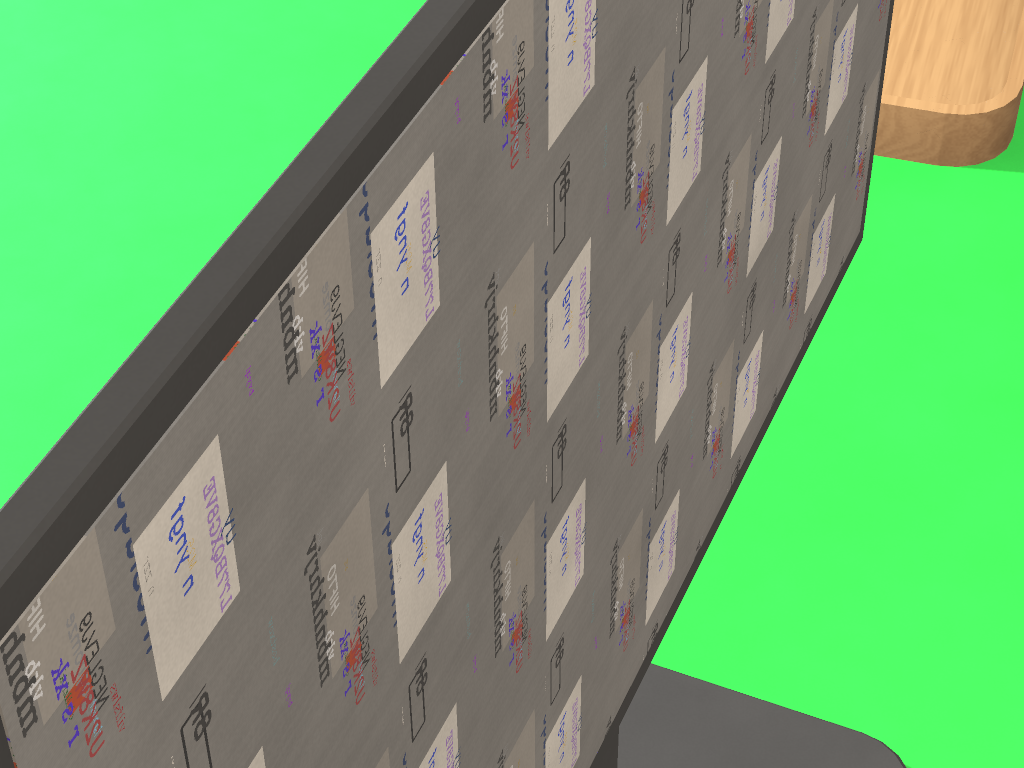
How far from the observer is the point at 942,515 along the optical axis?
2.872 feet

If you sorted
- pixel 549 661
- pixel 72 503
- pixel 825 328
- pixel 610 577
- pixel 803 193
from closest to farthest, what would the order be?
1. pixel 72 503
2. pixel 549 661
3. pixel 610 577
4. pixel 803 193
5. pixel 825 328

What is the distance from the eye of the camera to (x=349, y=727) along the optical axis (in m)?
0.423

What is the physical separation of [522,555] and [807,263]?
263mm

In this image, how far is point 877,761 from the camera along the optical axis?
77.3cm

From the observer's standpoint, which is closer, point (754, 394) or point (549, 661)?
point (549, 661)

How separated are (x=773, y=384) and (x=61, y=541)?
47.0 centimetres

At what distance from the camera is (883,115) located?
3.396 ft

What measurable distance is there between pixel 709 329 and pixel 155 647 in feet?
1.047

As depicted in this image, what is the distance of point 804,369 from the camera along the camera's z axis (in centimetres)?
94.0

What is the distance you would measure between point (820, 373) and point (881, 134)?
16.3cm

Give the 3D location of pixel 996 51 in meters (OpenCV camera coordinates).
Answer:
(0.250, -0.172, 1.111)

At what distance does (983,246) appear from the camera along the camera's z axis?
100.0cm

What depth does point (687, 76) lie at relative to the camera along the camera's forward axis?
52.5cm

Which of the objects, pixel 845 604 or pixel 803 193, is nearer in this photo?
pixel 803 193

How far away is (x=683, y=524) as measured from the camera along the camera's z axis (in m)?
0.662

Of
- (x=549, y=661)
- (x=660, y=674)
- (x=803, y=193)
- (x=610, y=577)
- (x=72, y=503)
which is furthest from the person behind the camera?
(x=660, y=674)

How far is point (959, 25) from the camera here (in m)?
1.128

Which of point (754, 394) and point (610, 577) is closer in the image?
point (610, 577)

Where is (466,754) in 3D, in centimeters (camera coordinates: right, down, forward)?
(-1.1, 8.7, 50.6)

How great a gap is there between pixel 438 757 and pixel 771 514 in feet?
1.348

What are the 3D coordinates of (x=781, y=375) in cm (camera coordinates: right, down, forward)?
(9.4, -0.3, 74.6)

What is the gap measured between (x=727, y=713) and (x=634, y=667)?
0.147m
